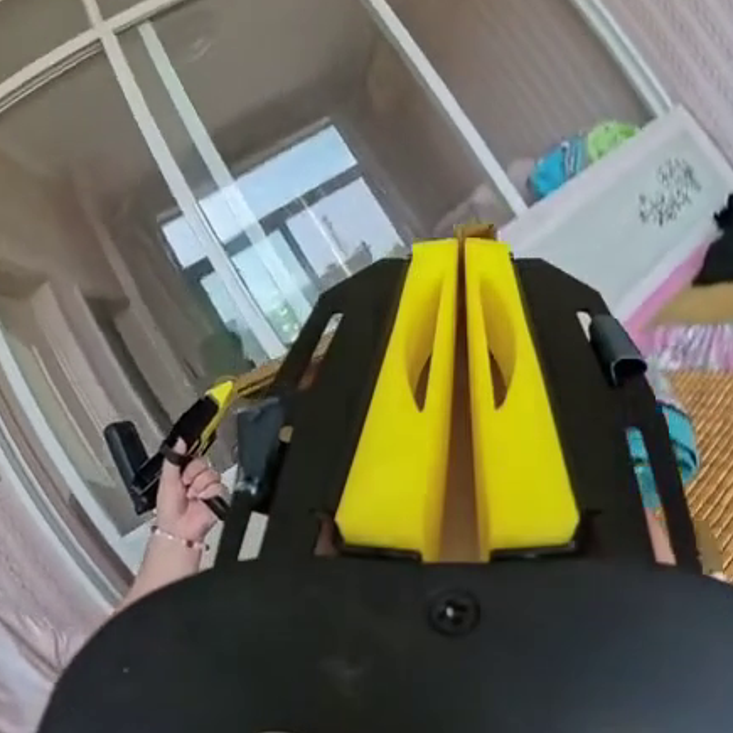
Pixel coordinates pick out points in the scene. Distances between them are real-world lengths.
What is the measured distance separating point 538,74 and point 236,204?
1.361 m

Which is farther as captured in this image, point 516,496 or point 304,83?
point 304,83

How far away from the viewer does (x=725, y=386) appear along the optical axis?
69.7 centimetres

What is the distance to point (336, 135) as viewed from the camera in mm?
1638

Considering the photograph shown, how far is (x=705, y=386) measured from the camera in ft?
2.448

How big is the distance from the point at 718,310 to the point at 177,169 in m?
1.750

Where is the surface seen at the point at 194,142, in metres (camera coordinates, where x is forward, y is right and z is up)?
(1.559, -0.662, 0.773)

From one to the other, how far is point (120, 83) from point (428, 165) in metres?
1.258

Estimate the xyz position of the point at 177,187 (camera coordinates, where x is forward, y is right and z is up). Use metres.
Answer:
(1.564, -0.699, 0.595)

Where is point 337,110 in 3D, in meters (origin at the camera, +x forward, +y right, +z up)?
(1.622, -0.138, 0.955)

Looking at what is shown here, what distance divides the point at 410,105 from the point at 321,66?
0.392 meters

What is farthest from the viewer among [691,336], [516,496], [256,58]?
[256,58]

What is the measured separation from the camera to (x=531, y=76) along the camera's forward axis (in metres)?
1.631

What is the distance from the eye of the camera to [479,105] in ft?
5.354

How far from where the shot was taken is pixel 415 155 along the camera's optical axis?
65.93 inches

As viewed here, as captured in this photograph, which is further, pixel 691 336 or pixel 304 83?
pixel 304 83

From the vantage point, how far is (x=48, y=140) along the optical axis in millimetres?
1516

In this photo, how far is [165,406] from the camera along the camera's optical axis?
1.705 m

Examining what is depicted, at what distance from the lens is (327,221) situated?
5.506 feet

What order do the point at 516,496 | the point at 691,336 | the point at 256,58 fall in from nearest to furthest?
the point at 516,496 → the point at 691,336 → the point at 256,58

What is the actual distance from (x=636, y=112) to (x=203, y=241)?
1909 millimetres

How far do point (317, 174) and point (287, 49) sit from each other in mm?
531
